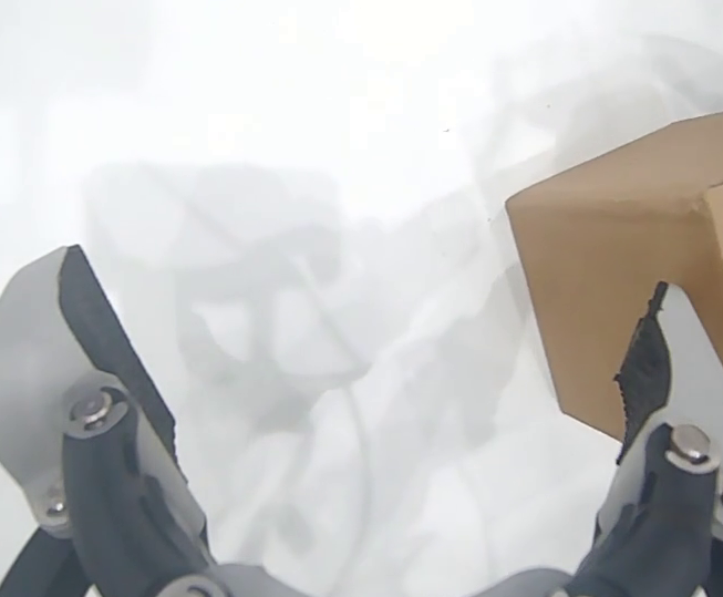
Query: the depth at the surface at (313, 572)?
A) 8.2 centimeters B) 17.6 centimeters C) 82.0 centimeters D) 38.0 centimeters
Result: B
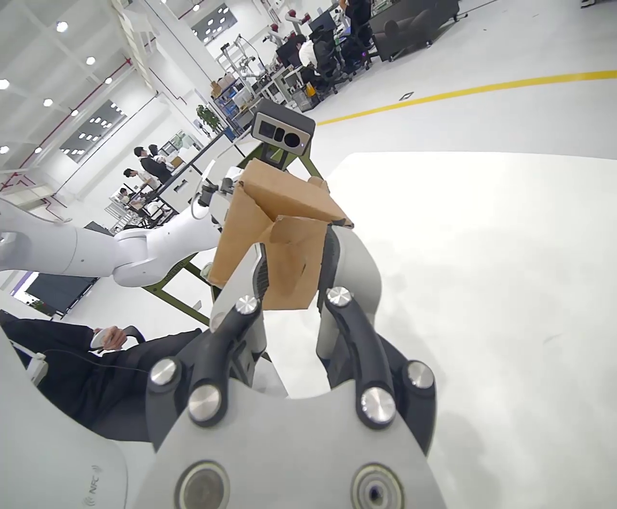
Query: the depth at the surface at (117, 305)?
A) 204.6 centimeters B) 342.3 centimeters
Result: B
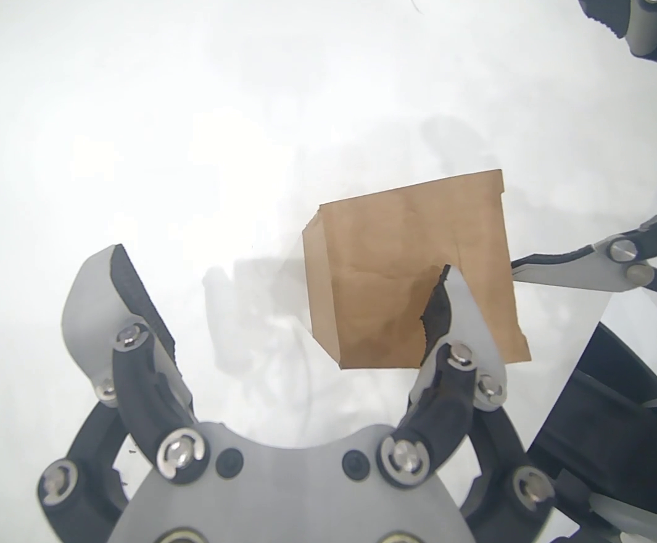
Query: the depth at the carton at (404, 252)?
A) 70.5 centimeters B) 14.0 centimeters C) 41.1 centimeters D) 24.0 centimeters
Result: B
